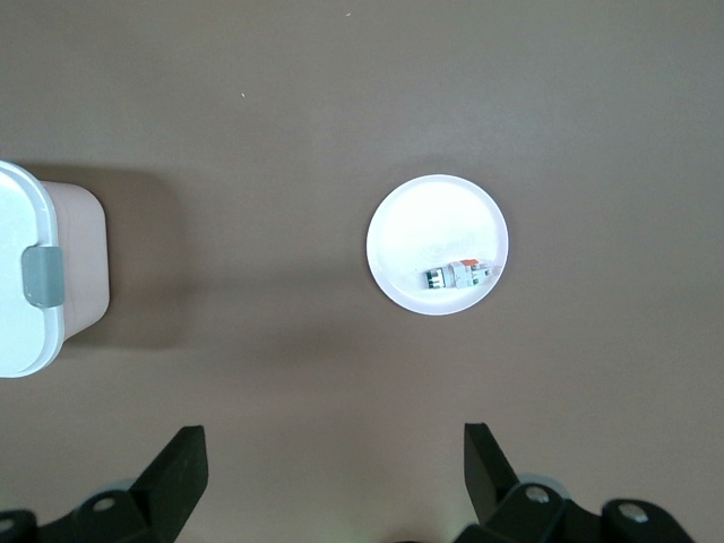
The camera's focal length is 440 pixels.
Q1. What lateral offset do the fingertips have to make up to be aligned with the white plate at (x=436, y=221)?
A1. 10.9 centimetres to the right

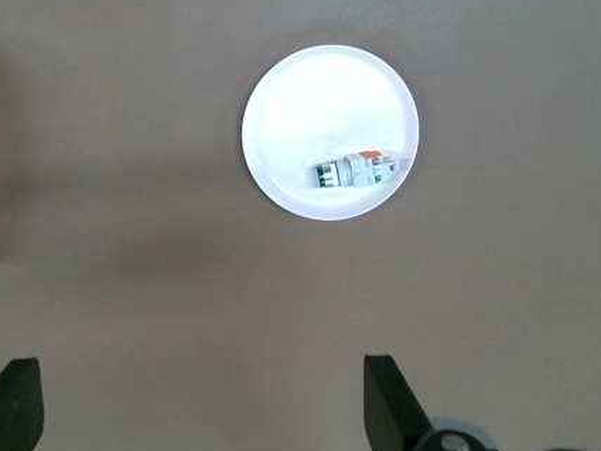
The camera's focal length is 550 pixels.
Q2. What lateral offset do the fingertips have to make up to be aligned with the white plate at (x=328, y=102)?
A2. 10.9 centimetres to the right

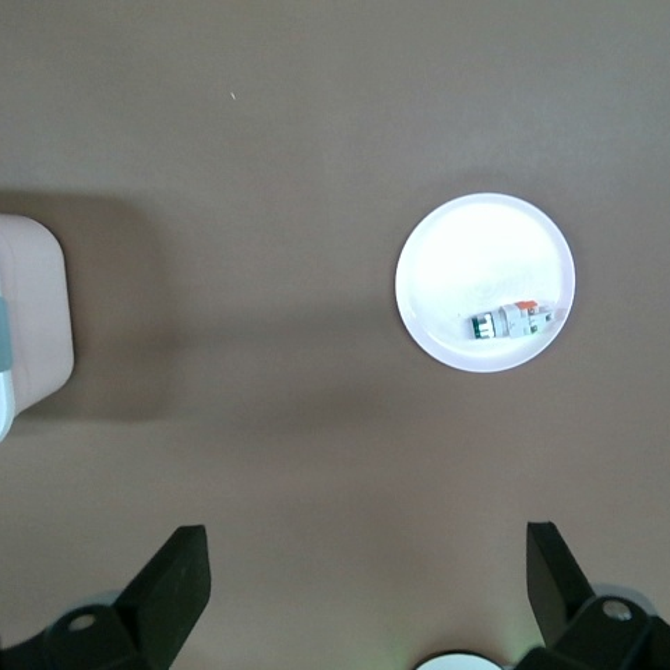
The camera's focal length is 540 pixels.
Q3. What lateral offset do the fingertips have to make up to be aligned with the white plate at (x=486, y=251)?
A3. 10.1 centimetres to the right

